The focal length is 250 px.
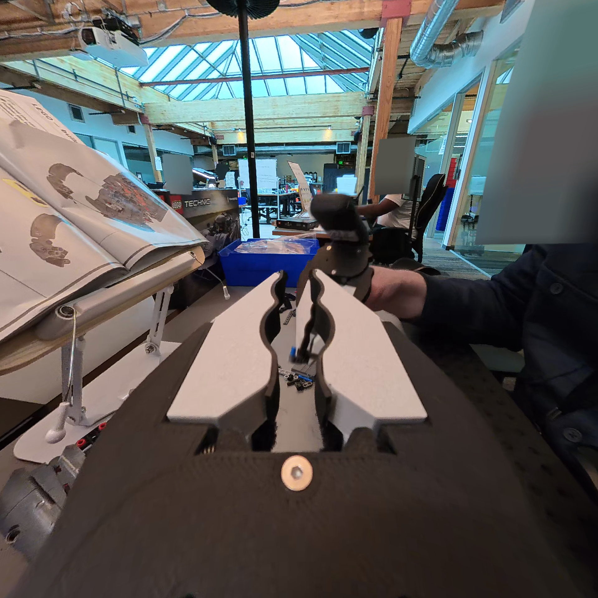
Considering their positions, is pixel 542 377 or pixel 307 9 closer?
pixel 542 377

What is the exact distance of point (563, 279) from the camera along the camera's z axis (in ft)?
1.008

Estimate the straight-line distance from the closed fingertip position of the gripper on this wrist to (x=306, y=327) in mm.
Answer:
140

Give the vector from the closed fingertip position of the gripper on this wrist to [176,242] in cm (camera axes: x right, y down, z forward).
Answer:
(-17.6, -6.6, 20.9)

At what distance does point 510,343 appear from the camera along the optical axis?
42.8 centimetres

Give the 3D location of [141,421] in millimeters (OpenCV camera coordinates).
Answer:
(-39, 30, 62)

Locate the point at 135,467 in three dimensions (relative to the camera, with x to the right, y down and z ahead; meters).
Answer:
(-0.035, 0.036, 0.054)

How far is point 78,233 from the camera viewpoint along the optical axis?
240 millimetres

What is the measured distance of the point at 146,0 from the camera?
317.3 cm

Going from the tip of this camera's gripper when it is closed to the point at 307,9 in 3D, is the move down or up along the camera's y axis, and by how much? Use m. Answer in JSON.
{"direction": "up", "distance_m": 3.714}

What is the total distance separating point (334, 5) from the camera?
125.13 inches

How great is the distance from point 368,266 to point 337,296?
8.33 inches

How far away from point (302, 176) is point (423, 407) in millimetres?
2504

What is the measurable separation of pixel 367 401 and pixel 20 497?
241 mm

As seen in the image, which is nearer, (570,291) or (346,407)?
(346,407)

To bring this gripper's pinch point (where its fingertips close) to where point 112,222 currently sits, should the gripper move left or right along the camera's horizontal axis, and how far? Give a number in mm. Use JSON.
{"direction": "left", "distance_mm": 217}

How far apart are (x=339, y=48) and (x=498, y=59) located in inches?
117.51

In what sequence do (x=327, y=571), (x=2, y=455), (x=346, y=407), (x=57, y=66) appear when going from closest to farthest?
1. (x=327, y=571)
2. (x=346, y=407)
3. (x=2, y=455)
4. (x=57, y=66)

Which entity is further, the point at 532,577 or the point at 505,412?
the point at 505,412

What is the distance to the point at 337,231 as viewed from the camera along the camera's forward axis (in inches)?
11.88

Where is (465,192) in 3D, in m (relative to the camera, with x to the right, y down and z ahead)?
(2.555, -1.629, 3.843)

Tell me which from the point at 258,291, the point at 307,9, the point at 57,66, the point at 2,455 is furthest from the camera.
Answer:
the point at 57,66

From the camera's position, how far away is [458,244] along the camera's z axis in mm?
4233

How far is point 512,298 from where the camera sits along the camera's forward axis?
1.339 ft

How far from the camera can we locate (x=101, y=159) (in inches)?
14.34

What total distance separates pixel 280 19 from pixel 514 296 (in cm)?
470.6

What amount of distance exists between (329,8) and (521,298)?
4638 mm
